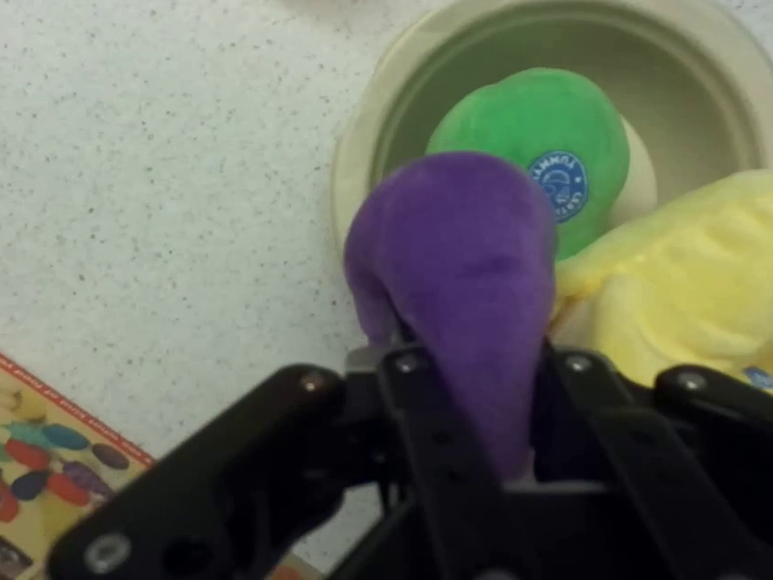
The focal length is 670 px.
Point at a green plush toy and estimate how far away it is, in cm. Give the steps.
Position in the image: (538, 118)
Endpoints: (477, 90), (614, 202)
Apparent span = sqrt((614 - 477)**2 + (202 - 90)**2) = 177 px
Actual span ~ 5.4 cm
Depth = focal length * actual span / apparent span = 670 * 5.4 / 177 = 20.4 cm
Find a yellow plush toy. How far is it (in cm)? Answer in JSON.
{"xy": [700, 287], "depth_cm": 17.1}
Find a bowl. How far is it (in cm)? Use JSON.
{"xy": [603, 21], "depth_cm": 22.1}
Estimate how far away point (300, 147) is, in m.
0.27
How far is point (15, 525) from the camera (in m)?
0.19
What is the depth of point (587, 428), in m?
0.10
